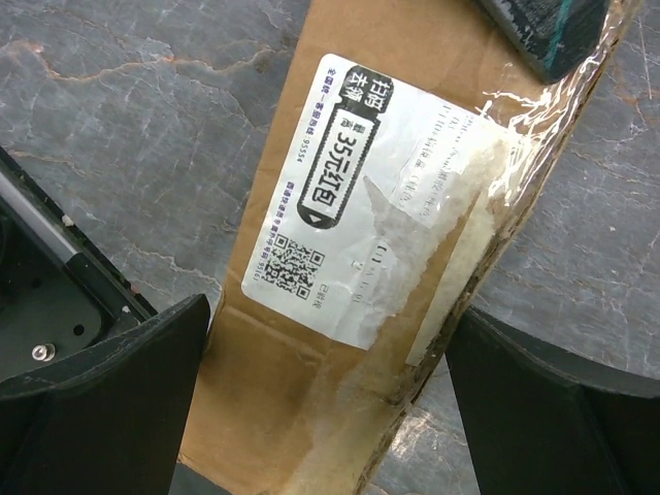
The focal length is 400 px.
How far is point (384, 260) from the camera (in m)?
0.119
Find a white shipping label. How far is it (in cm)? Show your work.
Position in the image: (382, 149)
Edges: (309, 326), (416, 89)
Span in pixels = sqrt((416 - 309)^2 + (326 - 89)^2) = 260 px
Physical span ≈ 7.6 cm
Distance from the camera = focal length * physical span / span in pixels = 400 * 7.6 / 260 = 11.7 cm
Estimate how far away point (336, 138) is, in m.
0.115
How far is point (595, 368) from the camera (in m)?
0.083
